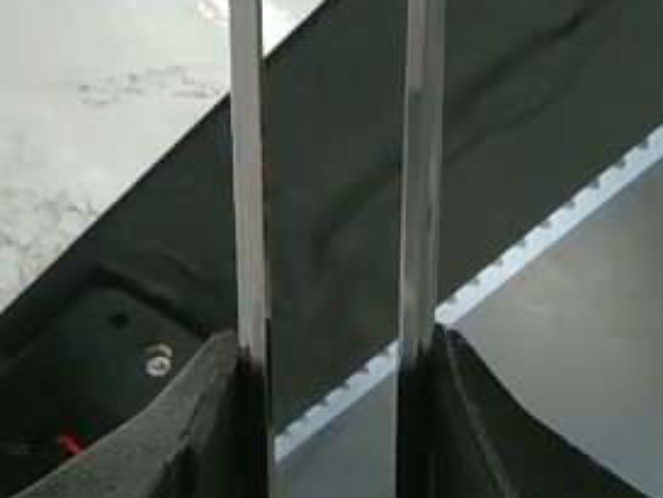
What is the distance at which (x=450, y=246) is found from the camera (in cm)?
33.5

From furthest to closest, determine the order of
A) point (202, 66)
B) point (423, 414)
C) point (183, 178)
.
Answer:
point (183, 178) > point (202, 66) > point (423, 414)

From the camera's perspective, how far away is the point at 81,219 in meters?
0.304

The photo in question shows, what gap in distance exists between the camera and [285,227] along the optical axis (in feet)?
1.041

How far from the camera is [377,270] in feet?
1.103

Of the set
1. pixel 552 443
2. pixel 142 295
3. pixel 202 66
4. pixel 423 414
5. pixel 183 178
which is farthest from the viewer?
pixel 142 295

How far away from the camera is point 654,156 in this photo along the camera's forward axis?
0.329 m

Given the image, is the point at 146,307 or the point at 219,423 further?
the point at 146,307

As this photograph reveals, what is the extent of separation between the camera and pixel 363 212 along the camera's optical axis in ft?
1.050

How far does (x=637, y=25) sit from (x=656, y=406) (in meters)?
0.189

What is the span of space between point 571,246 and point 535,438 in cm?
25.8

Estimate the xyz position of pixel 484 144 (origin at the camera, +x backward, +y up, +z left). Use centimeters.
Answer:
(-31.2, 3.4, -5.0)

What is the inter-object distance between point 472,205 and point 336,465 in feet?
0.442

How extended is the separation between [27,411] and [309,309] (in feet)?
0.343

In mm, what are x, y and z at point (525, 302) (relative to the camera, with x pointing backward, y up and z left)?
(-361, -20, -74)

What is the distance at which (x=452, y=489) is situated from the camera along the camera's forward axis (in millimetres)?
107

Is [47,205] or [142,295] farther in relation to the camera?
[142,295]

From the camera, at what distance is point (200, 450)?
9.6 cm

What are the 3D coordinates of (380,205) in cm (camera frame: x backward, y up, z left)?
(-31.9, 1.5, -1.6)

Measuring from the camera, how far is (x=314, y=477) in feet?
1.314

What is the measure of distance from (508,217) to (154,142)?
12.5 centimetres

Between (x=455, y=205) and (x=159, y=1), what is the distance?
4.77 inches
